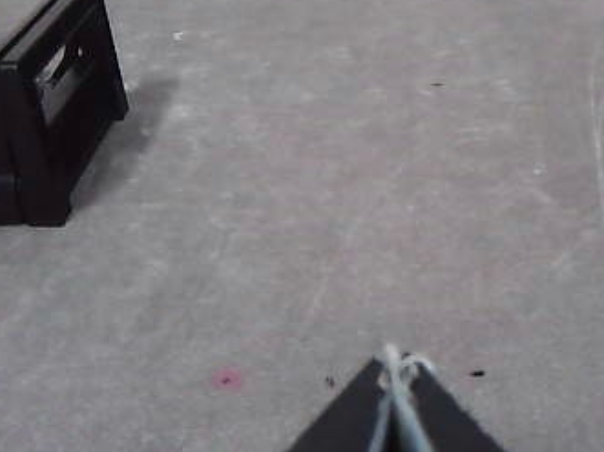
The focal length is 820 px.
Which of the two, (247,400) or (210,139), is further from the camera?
(210,139)

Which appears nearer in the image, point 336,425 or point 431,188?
point 336,425

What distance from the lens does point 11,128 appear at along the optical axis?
36.4cm

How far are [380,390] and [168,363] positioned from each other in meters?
0.202

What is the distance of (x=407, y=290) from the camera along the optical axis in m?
0.328

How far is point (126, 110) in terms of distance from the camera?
48.2 cm

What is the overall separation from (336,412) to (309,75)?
41.9cm

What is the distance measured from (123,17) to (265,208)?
0.288m

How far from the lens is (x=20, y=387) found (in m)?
0.302

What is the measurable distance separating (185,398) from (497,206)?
6.61 inches

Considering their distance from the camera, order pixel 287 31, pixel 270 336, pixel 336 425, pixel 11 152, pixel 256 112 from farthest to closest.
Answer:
pixel 287 31 → pixel 256 112 → pixel 11 152 → pixel 270 336 → pixel 336 425

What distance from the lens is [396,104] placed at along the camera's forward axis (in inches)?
18.38

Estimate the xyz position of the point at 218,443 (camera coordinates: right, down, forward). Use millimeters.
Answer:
(-27, 70, 272)

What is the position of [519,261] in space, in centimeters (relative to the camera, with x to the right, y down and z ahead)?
(9.1, 1.5, 33.7)

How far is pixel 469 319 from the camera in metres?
0.310

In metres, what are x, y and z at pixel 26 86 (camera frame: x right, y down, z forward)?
(-0.112, -0.057, 0.355)

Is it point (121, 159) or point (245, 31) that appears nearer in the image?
point (121, 159)

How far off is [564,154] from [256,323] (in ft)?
0.623

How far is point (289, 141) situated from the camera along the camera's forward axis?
0.440 metres

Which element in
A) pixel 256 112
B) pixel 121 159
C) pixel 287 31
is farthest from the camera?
pixel 287 31

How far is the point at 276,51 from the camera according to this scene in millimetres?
542

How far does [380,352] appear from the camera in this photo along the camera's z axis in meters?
0.297

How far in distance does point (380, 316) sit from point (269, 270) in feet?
0.183
